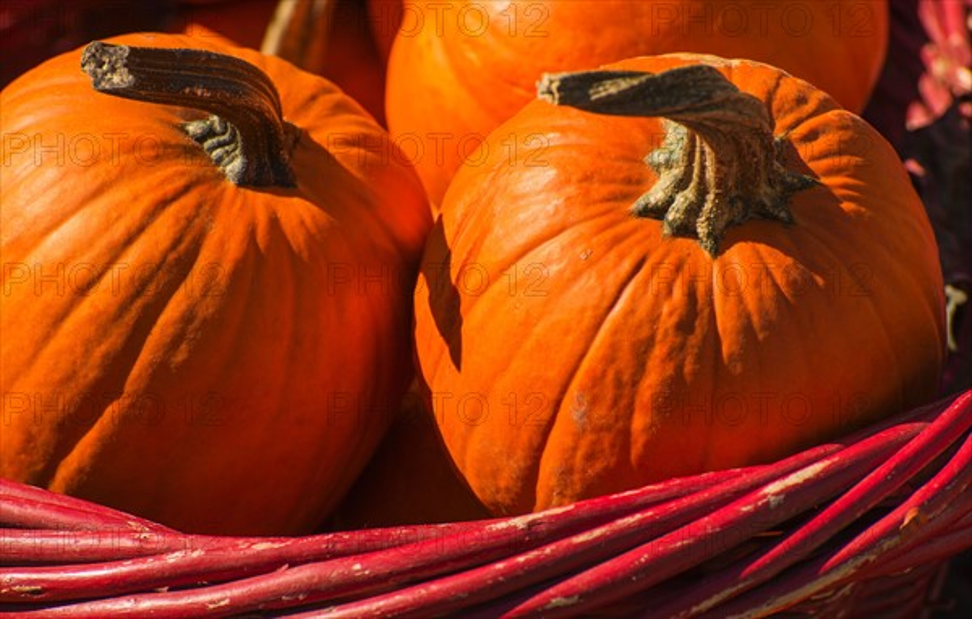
Query: Determine the physical width of the large pumpkin at x=677, y=294. I need it in mm.
Result: approximately 189 millimetres
Query: How much does the pumpkin stem at x=694, y=146 measure along its longest side, in mm?
Result: approximately 101 millimetres
